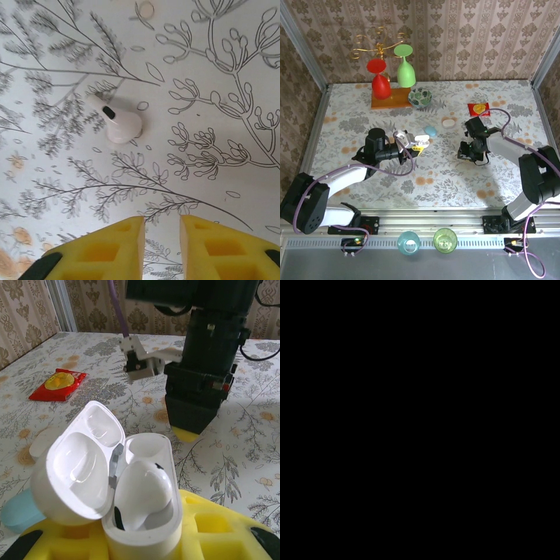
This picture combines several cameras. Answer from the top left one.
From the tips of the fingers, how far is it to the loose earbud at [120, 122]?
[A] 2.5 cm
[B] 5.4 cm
B
